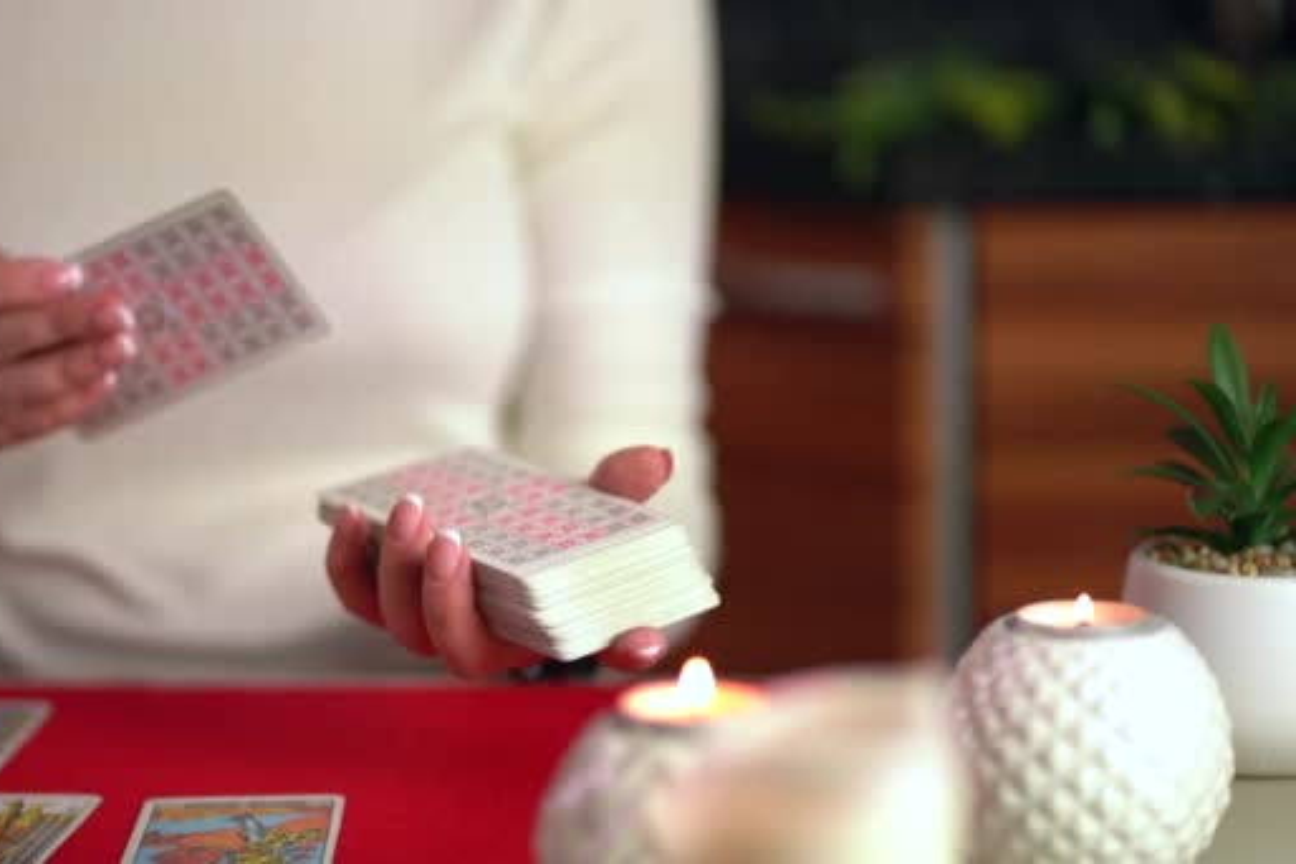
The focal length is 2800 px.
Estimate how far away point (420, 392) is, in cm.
111.6
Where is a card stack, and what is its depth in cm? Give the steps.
Pixel: (546, 552)
Opposite edges: (324, 491), (708, 607)
Apparent size = √((708 - 324)² + (607 - 491)²) = 401 px
Real size ≈ 11.7 cm
Depth = focal length × real size / apparent size = 2800 × 11.7 / 401 = 81.7 cm
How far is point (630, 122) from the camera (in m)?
1.154
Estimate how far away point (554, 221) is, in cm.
114.8
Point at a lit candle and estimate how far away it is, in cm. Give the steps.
Pixel: (690, 698)
Opposite edges: (620, 703), (764, 696)
Apparent size = √((764 - 620)² + (703 - 696)²) = 144 px
Real size ≈ 3.4 cm
Depth = focal length × real size / apparent size = 2800 × 3.4 / 144 = 66.1 cm
